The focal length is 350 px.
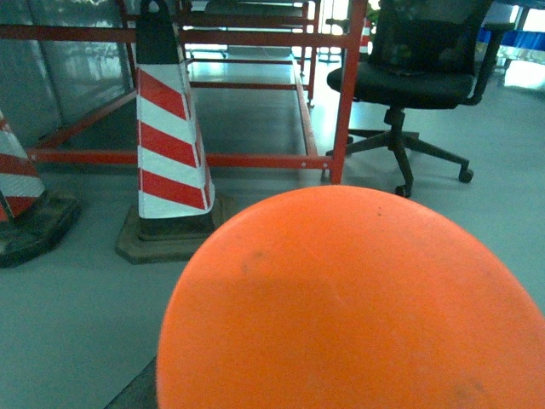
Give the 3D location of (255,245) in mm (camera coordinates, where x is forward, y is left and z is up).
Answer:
(82, 6, -8)

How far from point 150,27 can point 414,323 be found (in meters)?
0.946

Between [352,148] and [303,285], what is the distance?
1497 mm

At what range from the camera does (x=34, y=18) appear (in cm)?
150.9

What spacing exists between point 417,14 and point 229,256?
5.520ft

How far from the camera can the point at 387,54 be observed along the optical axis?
1541mm

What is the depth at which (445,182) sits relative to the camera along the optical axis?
1486mm

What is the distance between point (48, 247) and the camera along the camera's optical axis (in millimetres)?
1014

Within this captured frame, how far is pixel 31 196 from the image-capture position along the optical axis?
1.045 m

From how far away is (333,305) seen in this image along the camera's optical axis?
0.070 metres

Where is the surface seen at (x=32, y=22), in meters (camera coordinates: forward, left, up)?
(1.504, 1.079, 0.839)

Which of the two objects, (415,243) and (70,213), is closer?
(415,243)

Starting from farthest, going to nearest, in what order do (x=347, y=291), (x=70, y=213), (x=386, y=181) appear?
(x=386, y=181)
(x=70, y=213)
(x=347, y=291)

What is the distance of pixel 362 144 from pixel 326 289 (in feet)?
4.956

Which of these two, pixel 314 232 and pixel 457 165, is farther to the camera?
pixel 457 165

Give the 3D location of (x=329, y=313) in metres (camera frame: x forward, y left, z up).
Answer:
(0.069, -0.010, -0.020)

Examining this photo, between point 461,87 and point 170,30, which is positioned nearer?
point 170,30

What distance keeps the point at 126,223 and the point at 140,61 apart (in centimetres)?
50.7

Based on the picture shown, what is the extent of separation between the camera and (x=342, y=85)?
1.157 meters

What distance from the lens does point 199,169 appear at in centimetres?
97.8

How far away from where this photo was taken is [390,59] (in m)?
1.542

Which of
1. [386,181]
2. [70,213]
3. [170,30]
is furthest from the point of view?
[386,181]

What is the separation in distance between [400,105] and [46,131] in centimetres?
157.3
